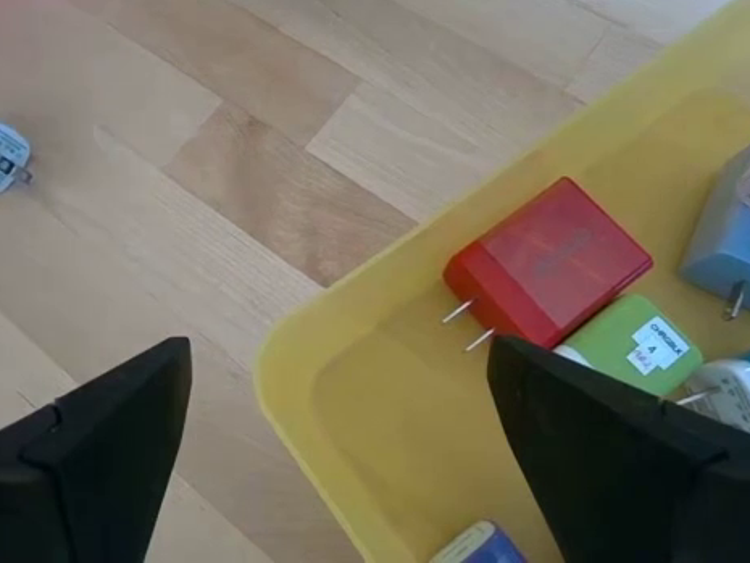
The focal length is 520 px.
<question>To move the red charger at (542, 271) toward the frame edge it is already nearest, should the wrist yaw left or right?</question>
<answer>left</answer>
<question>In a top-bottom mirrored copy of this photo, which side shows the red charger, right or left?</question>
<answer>right</answer>
